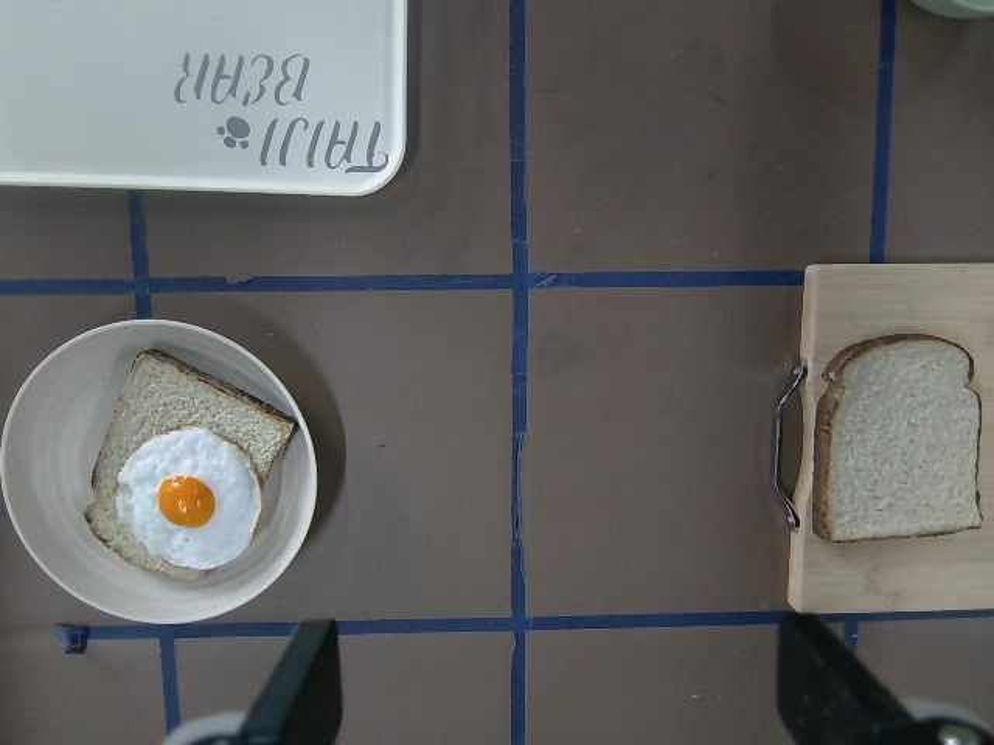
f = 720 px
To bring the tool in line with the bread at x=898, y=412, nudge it right.
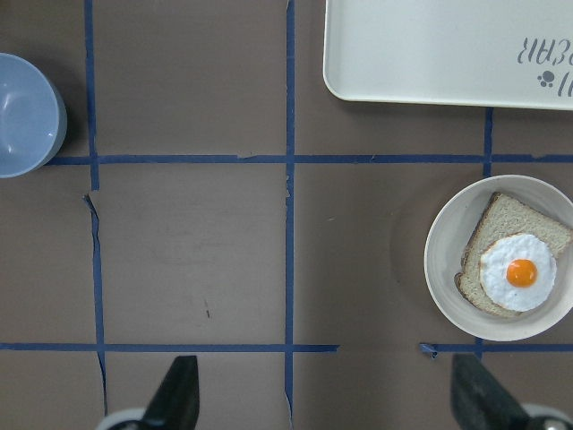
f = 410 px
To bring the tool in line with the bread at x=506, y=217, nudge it right.
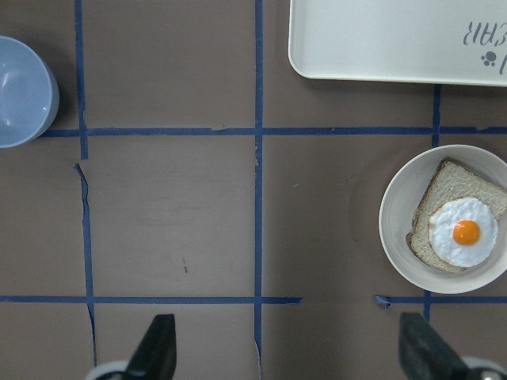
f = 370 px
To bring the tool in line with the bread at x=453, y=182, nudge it right.
